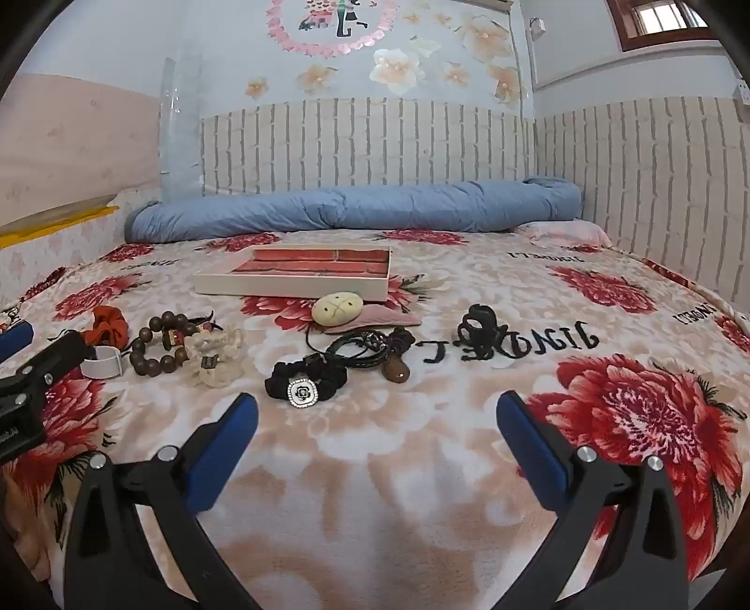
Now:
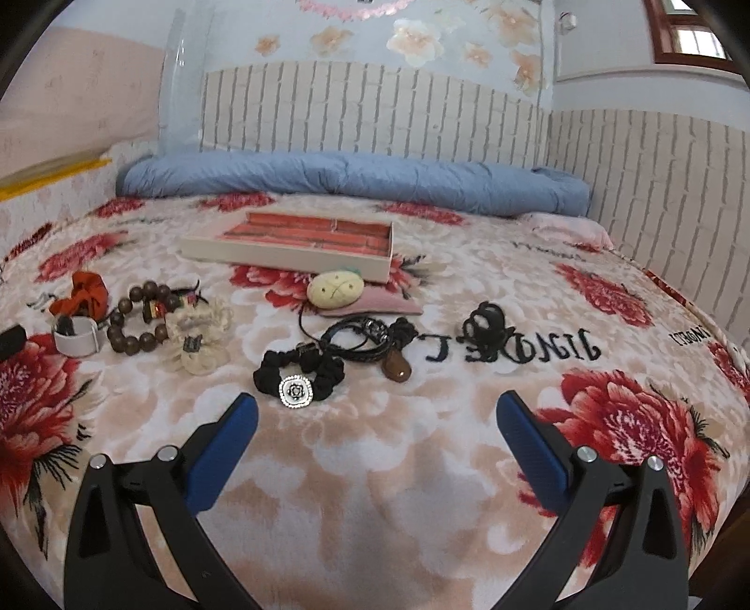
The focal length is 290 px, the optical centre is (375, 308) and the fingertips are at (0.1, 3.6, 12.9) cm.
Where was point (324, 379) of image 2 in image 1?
[328, 382]
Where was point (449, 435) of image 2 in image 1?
[445, 422]
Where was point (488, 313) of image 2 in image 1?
[479, 315]
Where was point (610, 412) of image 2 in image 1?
[609, 391]
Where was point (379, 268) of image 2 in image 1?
[377, 287]
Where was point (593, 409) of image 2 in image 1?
[591, 390]
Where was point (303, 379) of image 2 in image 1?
[308, 382]
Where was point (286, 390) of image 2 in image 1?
[293, 392]
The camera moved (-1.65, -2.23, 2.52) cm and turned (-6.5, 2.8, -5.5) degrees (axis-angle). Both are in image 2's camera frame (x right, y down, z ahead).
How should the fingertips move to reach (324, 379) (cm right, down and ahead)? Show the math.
Match in image 1: (328, 382)
Lens distortion: small
With the camera's turn undone = (328, 382) rotated by (6.5, -2.8, 5.5) degrees = (309, 343)
Shift in y = 343 − 379 = -36 px
Pixels from centre = 343 − 308 = 35 px
Depth = (focal length × move down − pixels from centre × move ahead) ÷ shift = (290 × (-2.23) − 35 × 2.52) ÷ (-36) = (-646.7 − 88.2) ÷ (-36) = -734.9 ÷ (-36) = 20.4 cm
Right of the camera ≈ -3.7 cm
Down from the camera ≈ 5.2 cm
From the fingertips = (right, down, depth) − fingertips = (-3.7, 5.2, 20.4) − (0.1, 3.6, 12.9) = (-3.8, 1.6, 7.5) cm
If I closed now, would that point be between the fingertips? no
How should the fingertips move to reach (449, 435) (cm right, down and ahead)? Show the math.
Match in image 1: (445, 422)
Lens distortion: small
With the camera's turn undone = (445, 422) rotated by (6.5, -2.8, 5.5) degrees = (419, 390)
Shift in y = 390 − 435 = -45 px
Pixels from centre = 390 − 308 = 82 px
Depth = (focal length × move down − pixels from centre × move ahead) ÷ shift = (290 × (-2.23) − 82 × 2.52) ÷ (-45) = (-646.7 − 206.64) ÷ (-45) = -853.34 ÷ (-45) = 19.0 cm
Right of the camera ≈ 5.3 cm
Down from the camera ≈ 9.2 cm
From the fingertips = (right, down, depth) − fingertips = (5.3, 9.2, 19.0) − (0.1, 3.6, 12.9) = (5.2, 5.6, 6.1) cm
If I closed now, would that point be between the fingertips? no
